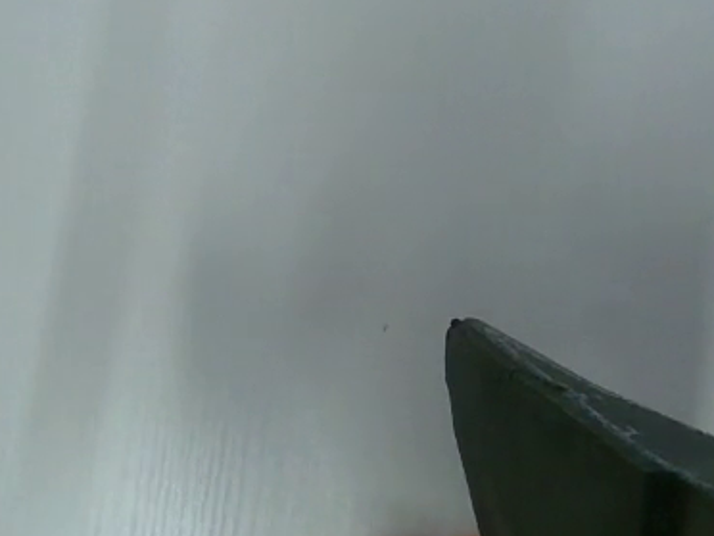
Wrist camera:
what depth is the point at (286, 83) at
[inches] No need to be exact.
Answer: around 8 inches
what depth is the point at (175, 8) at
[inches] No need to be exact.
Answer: around 8 inches
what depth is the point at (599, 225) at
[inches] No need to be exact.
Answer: around 7 inches
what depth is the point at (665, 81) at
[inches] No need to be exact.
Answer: around 7 inches
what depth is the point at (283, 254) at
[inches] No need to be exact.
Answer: around 8 inches
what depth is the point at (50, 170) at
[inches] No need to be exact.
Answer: around 9 inches
